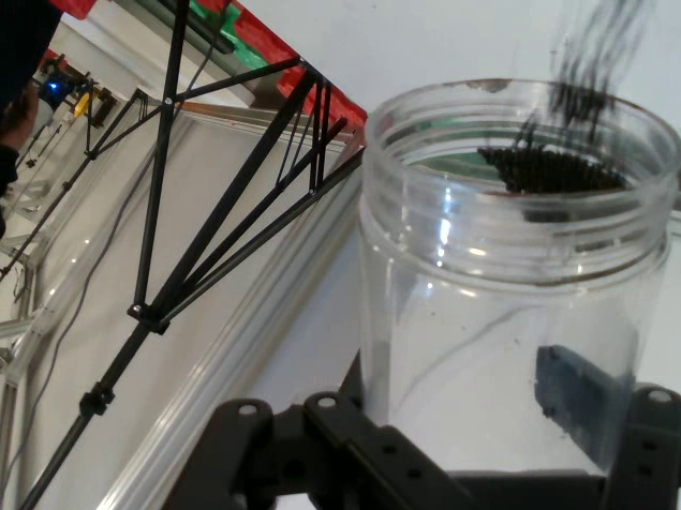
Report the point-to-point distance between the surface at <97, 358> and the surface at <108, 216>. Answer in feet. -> 3.7
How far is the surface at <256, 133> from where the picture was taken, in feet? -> 6.2
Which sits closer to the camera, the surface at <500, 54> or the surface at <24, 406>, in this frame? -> surface at <500, 54>
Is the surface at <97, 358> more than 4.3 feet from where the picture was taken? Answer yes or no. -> Yes.
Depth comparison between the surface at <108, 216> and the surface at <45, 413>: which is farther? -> surface at <108, 216>
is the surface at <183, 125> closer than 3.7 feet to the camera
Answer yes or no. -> No.
